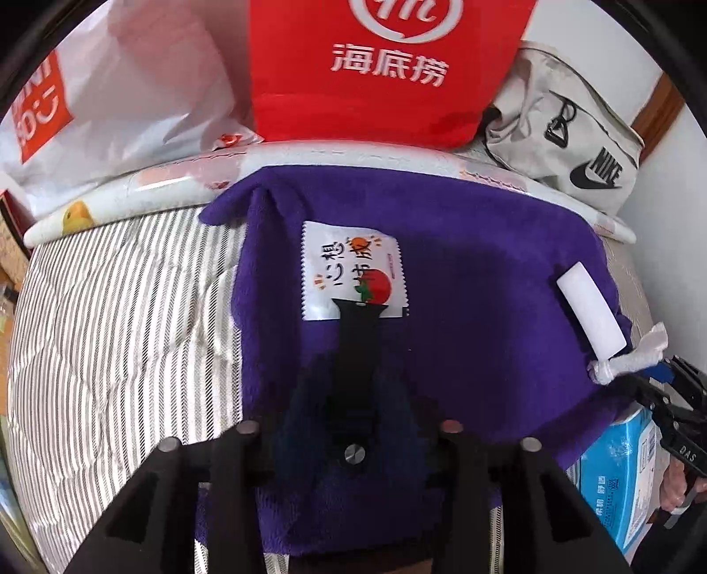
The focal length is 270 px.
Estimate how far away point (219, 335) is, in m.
0.15
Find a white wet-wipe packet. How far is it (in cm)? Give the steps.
Position in the image: (348, 274)
Endpoints: (302, 271), (402, 269)
Size in pixels = √((402 - 302)² + (271 - 269)²) = 100 px
True size ≈ 6.3 cm
Depth = focal length · true size / size in pixels = 270 · 6.3 / 100 = 17.0 cm
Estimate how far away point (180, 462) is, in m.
0.06
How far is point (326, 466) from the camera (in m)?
0.12
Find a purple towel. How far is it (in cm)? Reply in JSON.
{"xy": [477, 282], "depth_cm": 18.3}
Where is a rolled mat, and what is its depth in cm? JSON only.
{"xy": [132, 194], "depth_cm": 14.1}
